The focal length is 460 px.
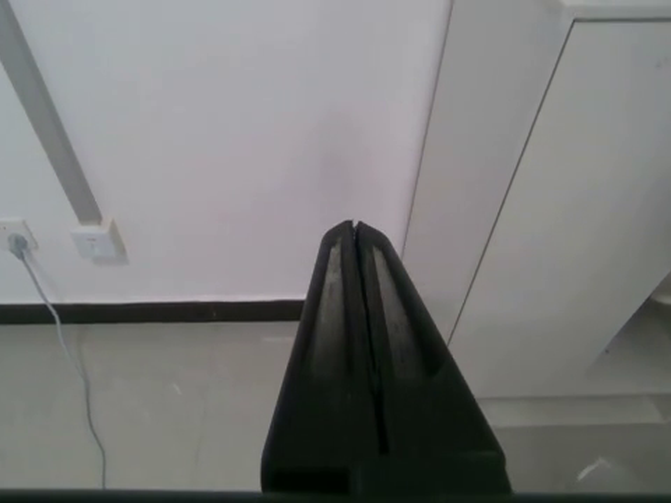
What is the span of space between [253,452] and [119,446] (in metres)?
0.222

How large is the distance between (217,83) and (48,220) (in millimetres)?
357

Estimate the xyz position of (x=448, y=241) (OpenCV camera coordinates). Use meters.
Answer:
(0.133, -0.013, 0.549)

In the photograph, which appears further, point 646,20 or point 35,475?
point 35,475

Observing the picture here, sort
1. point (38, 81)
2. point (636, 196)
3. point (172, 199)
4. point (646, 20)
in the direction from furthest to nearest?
point (172, 199), point (38, 81), point (636, 196), point (646, 20)

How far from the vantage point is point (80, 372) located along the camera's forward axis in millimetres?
790

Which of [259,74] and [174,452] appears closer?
[259,74]

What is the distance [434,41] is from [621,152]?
26.5 centimetres

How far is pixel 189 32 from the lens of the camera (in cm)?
52.1

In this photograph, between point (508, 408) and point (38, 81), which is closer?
point (38, 81)

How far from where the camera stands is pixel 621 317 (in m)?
0.584

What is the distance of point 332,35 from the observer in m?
0.541

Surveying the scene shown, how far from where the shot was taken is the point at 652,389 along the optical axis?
29.28 inches

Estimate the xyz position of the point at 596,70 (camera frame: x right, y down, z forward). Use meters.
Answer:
(0.188, -0.131, 0.335)

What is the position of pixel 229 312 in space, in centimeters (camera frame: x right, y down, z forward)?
(-20.0, 11.4, 84.8)

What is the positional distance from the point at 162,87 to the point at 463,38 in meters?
0.358

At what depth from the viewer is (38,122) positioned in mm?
558

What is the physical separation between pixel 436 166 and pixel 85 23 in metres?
0.443

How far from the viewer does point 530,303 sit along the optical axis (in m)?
0.540

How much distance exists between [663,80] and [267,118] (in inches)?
16.66

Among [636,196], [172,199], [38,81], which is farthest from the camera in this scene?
[172,199]

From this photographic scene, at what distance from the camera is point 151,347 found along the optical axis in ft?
2.714

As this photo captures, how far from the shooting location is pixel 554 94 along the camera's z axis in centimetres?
34.4
